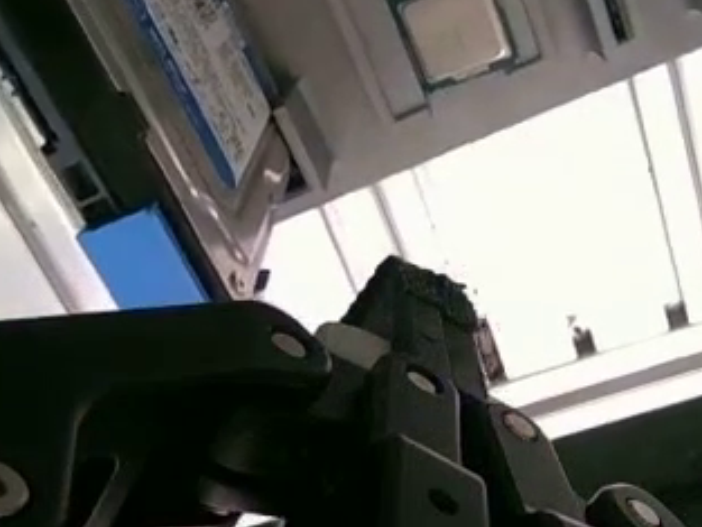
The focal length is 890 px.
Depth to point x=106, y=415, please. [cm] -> It's roughly 9.0 centimetres from the lens.
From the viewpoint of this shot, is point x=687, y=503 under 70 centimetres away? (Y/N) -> N.
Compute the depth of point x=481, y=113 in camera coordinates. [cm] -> It's about 33.6 centimetres away.
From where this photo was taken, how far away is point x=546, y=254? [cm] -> Maybe 36.7 centimetres.
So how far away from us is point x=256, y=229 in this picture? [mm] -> Close to 240 millimetres.
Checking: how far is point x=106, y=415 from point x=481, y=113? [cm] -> approx 26.6 centimetres
